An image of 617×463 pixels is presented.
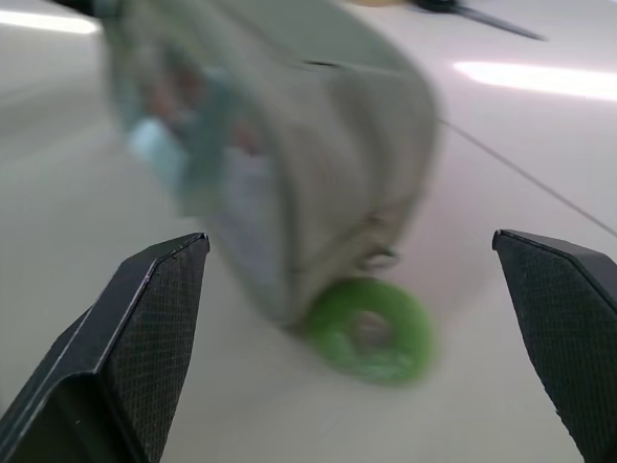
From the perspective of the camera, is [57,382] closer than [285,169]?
Yes

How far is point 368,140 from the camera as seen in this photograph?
0.588 ft

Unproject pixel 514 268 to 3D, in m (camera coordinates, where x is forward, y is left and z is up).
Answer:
(0.093, -0.047, -0.008)

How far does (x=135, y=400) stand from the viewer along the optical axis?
6.3 centimetres

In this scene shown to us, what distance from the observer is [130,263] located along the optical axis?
7.7 cm

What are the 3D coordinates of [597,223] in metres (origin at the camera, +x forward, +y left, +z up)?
(0.304, -0.215, 0.006)

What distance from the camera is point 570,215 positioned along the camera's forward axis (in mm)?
308

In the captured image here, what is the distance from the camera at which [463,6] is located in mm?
548

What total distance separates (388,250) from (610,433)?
0.181 meters

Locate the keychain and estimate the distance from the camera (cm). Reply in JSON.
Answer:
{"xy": [371, 330], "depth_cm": 22.8}

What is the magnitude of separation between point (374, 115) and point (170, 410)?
142mm

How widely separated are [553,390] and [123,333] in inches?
3.02

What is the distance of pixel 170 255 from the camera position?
0.264 feet

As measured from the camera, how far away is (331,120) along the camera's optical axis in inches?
6.61

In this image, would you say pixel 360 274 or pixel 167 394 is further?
pixel 360 274

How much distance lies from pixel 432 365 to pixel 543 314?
0.453ft

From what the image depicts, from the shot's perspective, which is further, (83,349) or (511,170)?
(511,170)

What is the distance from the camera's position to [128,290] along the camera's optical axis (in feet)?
0.224
